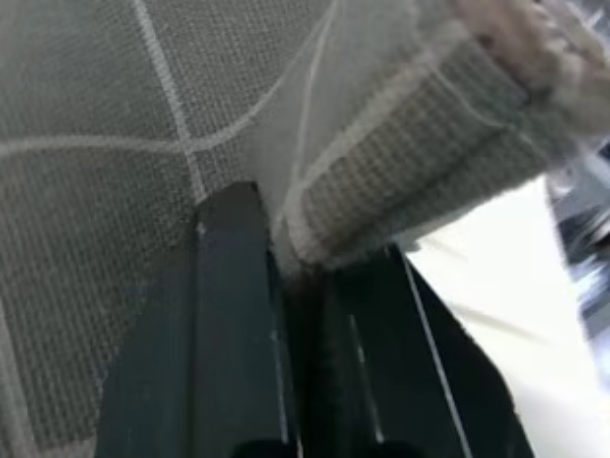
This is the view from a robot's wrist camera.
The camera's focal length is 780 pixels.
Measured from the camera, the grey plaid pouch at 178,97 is 4.4 in away.
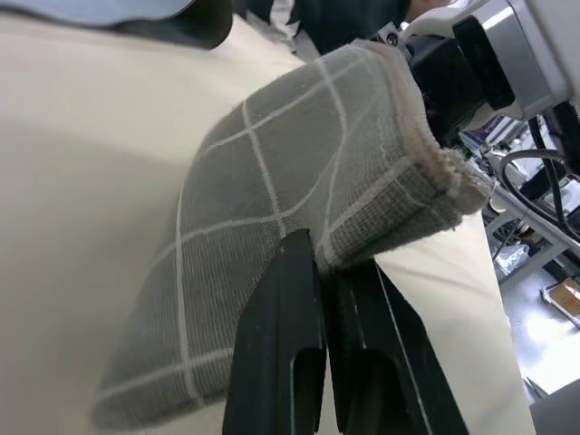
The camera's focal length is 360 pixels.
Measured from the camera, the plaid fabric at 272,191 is 4.7 in away.
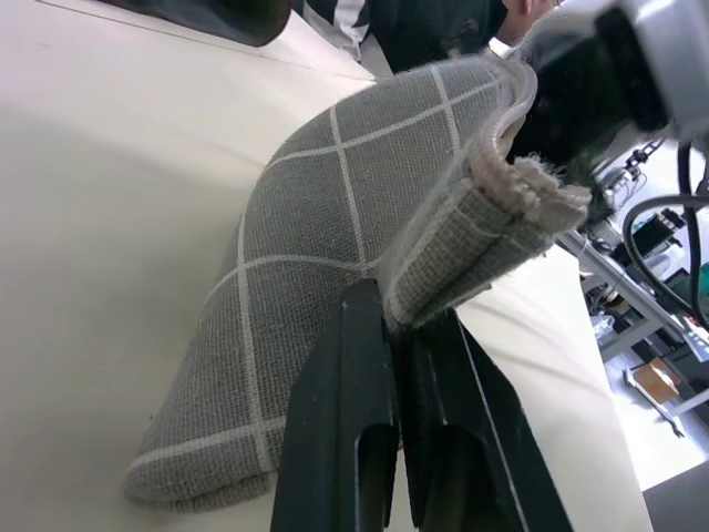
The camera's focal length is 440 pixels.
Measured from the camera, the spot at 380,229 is 4.7 in away.
